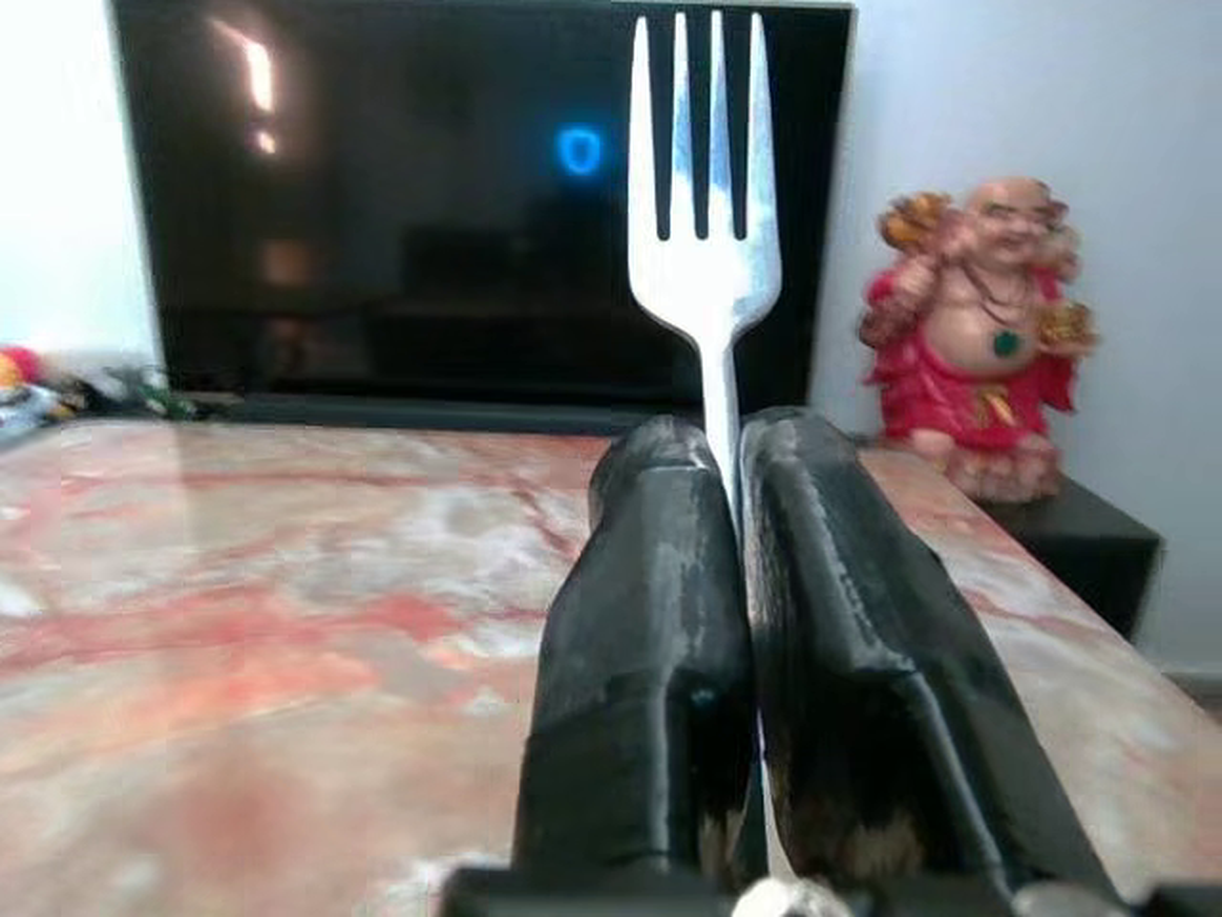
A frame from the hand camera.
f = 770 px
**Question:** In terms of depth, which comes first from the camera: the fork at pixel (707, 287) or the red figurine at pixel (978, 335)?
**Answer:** Going with the fork.

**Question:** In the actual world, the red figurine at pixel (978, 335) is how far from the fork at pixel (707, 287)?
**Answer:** Around 43.2 inches, point to point.

